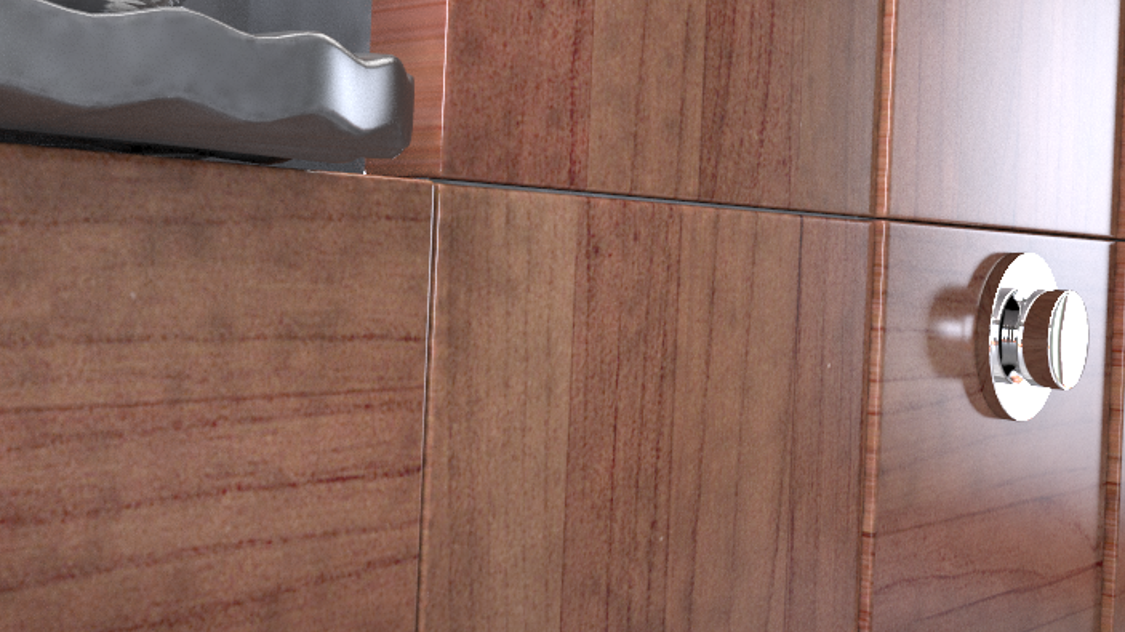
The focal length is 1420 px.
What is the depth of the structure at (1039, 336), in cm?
81.3
